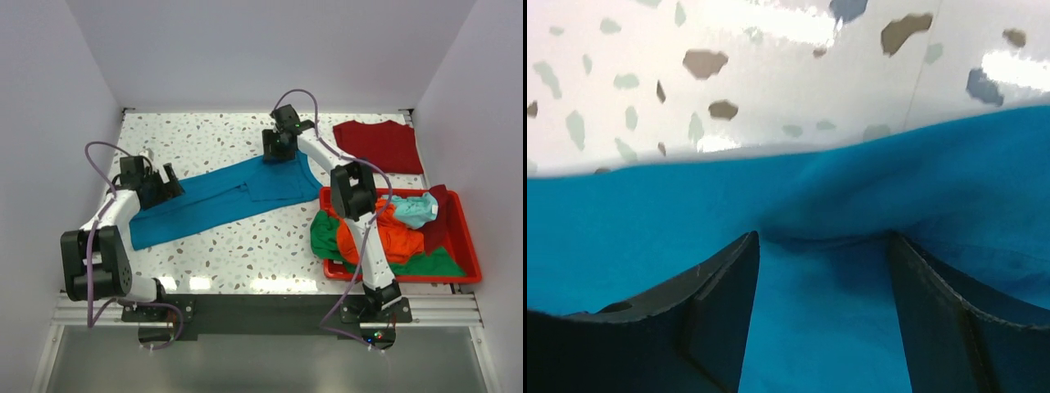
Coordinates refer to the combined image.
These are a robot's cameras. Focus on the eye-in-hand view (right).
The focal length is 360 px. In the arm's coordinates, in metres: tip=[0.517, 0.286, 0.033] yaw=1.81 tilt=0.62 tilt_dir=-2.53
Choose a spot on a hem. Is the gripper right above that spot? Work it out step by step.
Hem: pixel (823, 237)
Where the gripper would land: (827, 233)
Error right in the picture ≈ -0.002 m
Error up in the picture ≈ -0.003 m
Picture right, in the arm's axes = (cos(yaw), sin(yaw)) = (cos(1.81), sin(1.81)) = (-0.237, 0.972)
Picture up, in the arm's axes = (-sin(yaw), cos(yaw)) = (-0.972, -0.237)
Move = error right × picture right + error up × picture up = -0.002 × (-0.237, 0.972) + (-0.003) × (-0.972, -0.237) = (0.003, -0.001) m
Goal = tip + move = (0.517, 0.286) + (0.003, -0.001) = (0.520, 0.285) m
Distance to move = √(0.003² + (-0.001)²) = 0.003 m
Lined up (within 0.02 m)? 0.003 < 0.02, so yes
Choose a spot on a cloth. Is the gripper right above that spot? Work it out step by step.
Cloth: pixel (828, 335)
Where the gripper would land: (827, 233)
Error right in the picture ≈ -0.001 m
Error up in the picture ≈ -0.059 m
Picture right, in the arm's axes = (cos(yaw), sin(yaw)) = (cos(1.81), sin(1.81)) = (-0.237, 0.972)
Picture up, in the arm's axes = (-sin(yaw), cos(yaw)) = (-0.972, -0.237)
Move = error right × picture right + error up × picture up = -0.001 × (-0.237, 0.972) + (-0.059) × (-0.972, -0.237) = (0.058, 0.013) m
Goal = tip + move = (0.517, 0.286) + (0.058, 0.013) = (0.575, 0.299) m
Distance to move = √(0.058² + 0.013²) = 0.059 m
Lined up (within 0.02 m)? 0.059 ≥ 0.02, so no
